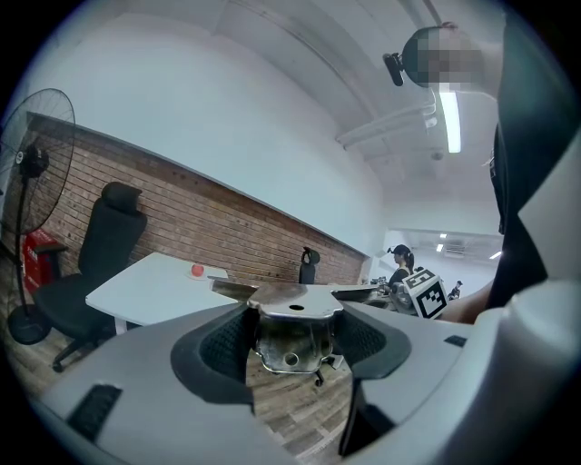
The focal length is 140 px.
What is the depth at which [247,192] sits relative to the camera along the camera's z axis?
1.094m

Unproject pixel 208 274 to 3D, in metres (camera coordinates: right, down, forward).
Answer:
(-0.605, 0.290, 0.865)

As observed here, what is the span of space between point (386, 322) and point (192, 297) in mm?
730

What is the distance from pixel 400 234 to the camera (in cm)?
382.4

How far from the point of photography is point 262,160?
1.148 meters

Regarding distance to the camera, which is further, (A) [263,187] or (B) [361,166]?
(B) [361,166]

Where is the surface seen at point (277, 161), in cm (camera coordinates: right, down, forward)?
(-15.7, -70.7, 123.4)

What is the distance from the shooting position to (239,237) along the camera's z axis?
121.4cm

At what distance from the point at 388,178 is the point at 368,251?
1.658m

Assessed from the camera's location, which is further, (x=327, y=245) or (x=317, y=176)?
(x=327, y=245)

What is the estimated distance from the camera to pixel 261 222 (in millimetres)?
1336

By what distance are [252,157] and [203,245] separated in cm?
86.9

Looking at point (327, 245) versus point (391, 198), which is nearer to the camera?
point (327, 245)

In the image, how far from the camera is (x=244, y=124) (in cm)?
101.0

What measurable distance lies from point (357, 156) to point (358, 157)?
0.110ft

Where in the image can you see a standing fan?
(32, 173)

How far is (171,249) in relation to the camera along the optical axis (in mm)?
876

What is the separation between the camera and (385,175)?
97.56 inches
